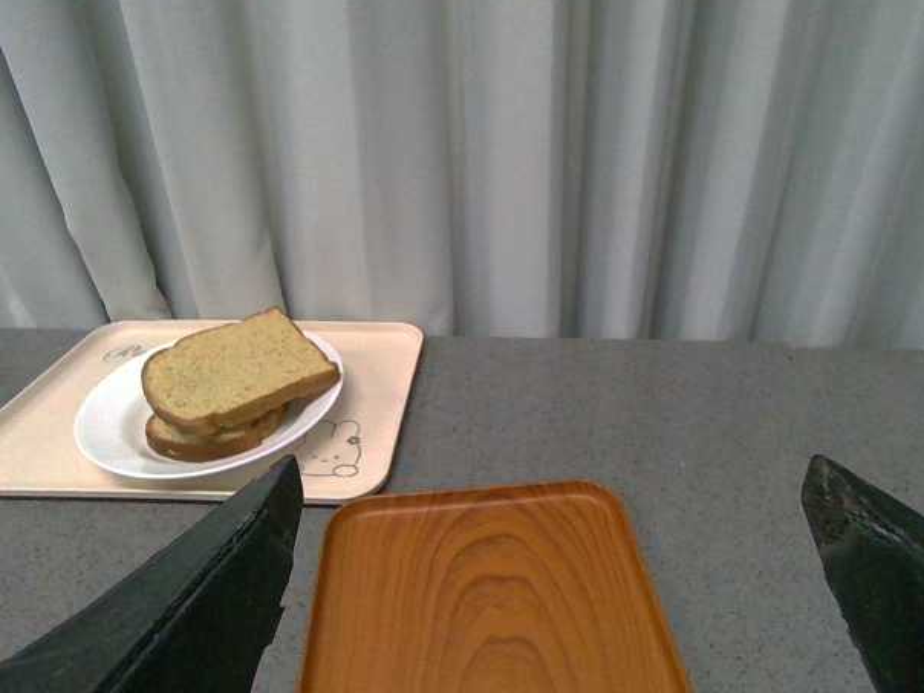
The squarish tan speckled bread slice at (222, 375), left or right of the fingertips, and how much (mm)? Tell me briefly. Something like 225 mm to the left.
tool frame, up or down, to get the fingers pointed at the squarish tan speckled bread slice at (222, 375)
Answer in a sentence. It's down.
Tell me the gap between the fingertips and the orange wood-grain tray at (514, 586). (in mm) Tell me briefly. Estimated at 334 mm.
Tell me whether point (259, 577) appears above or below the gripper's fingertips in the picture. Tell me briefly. In the picture, point (259, 577) is below the gripper's fingertips.
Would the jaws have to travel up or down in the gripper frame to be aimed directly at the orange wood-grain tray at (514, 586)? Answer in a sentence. It's down in the gripper's frame.
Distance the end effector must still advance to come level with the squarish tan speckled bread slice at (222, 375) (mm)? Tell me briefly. Looks like 331 mm.
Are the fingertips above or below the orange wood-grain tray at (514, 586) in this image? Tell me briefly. In the image, the fingertips are above the orange wood-grain tray at (514, 586).
